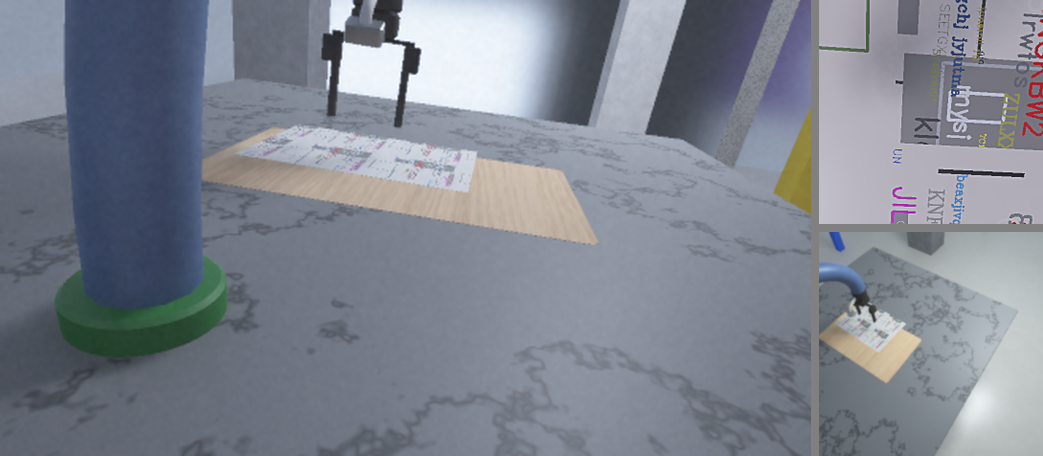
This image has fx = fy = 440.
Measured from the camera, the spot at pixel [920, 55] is 14.9 cm away.
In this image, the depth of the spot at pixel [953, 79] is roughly 15.2 cm.
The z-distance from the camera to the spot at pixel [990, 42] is 14.7 cm.
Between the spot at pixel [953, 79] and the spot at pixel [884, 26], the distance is 2.9 cm.
